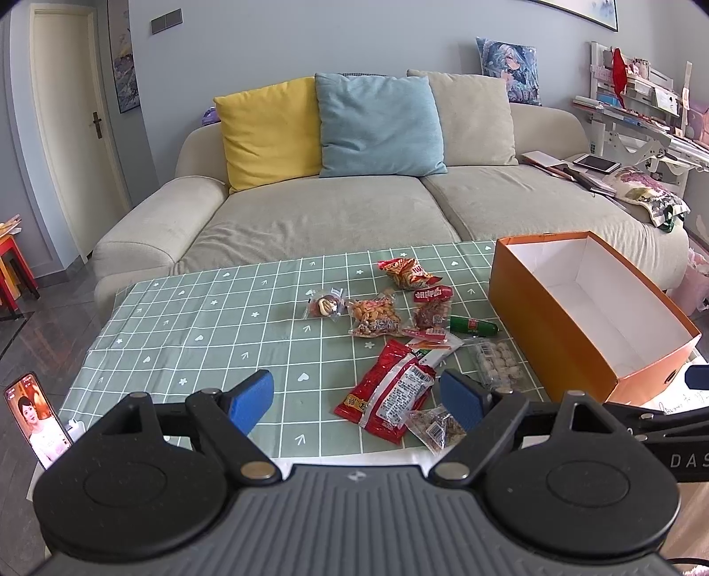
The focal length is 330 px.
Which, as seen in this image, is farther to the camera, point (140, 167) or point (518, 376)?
point (140, 167)

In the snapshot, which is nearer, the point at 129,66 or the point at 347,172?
the point at 347,172

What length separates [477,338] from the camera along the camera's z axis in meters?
0.450

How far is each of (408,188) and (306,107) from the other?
1.605 feet

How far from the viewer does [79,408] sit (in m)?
0.379

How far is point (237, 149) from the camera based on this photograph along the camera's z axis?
1.091 m

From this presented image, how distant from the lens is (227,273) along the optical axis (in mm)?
673

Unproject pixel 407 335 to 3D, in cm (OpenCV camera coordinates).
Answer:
(7.7, 5.4, 46.2)

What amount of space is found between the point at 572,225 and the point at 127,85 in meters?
2.936

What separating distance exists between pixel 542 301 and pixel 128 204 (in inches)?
121.60

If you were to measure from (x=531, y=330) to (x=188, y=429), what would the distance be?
0.430 m

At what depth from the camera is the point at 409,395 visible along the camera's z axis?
0.365m

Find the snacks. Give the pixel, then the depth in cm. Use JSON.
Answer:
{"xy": [390, 390], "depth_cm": 37.2}

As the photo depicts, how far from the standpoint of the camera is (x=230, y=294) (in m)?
0.606

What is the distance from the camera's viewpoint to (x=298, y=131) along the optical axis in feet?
3.541

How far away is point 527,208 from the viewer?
2.707 feet

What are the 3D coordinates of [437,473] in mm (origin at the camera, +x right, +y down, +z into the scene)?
(17, 36, 59)
